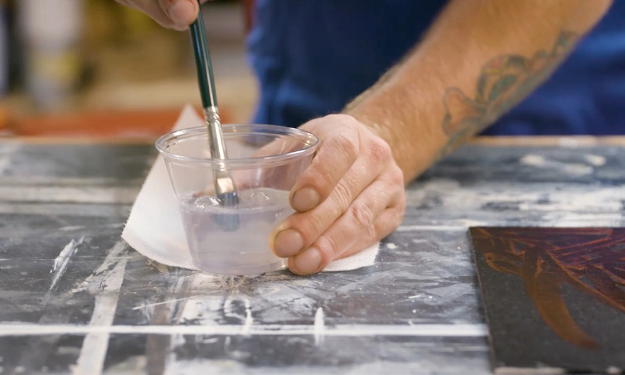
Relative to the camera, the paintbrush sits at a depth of 22.7 in.
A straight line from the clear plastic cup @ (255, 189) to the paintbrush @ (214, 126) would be 1.8 in long.
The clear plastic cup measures 3.3 in across.
